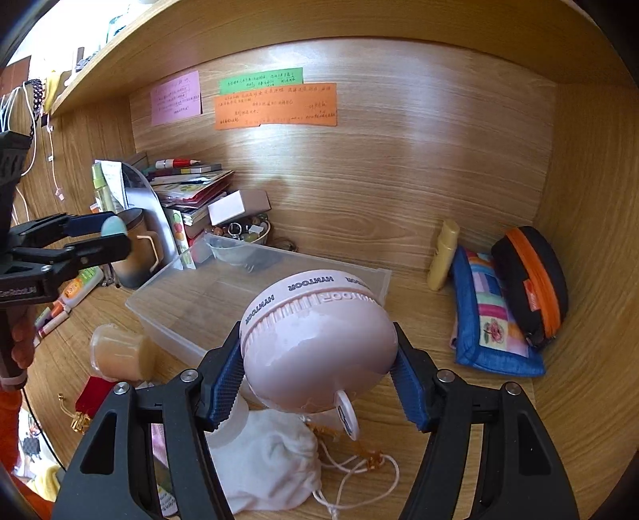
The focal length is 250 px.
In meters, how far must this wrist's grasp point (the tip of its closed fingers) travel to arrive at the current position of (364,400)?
0.14

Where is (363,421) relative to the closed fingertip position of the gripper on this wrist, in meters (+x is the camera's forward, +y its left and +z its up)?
(0.065, -0.044, -0.109)

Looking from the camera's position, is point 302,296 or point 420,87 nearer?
point 302,296

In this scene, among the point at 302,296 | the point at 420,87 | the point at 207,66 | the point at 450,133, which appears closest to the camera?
the point at 302,296

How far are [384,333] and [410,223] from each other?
0.984 ft

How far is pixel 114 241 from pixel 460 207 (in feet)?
1.29

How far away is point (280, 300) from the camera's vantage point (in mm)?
86

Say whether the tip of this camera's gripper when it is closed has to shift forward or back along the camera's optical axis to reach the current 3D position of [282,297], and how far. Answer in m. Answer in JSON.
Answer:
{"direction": "back", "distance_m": 0.042}

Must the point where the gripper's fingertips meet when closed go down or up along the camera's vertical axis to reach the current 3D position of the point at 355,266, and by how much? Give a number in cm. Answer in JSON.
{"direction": "up", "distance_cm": 3.6}

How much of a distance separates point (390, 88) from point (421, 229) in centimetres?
20.8

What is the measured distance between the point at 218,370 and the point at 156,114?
527mm

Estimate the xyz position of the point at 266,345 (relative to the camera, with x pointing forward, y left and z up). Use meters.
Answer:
(0.079, 0.017, -0.027)

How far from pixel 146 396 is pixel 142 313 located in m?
0.19

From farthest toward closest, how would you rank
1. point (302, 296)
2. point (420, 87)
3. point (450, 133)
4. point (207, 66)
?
point (207, 66) > point (450, 133) > point (420, 87) > point (302, 296)

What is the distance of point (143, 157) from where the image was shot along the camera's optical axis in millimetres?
404

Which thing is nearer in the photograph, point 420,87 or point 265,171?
point 420,87

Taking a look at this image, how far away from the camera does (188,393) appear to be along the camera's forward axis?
0.06 m

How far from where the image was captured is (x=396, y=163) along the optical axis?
30.5cm

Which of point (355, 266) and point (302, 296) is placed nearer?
point (302, 296)

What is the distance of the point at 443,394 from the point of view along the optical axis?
6.4cm

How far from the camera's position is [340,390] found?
0.09 meters

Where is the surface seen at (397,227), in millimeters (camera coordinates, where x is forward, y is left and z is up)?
(356, -124, 57)

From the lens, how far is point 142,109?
0.35 m

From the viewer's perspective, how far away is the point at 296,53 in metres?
0.24

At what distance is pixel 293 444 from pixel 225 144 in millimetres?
422

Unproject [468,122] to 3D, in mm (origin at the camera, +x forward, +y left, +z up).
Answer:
(234, -198, 185)

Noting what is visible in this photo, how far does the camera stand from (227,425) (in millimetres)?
159
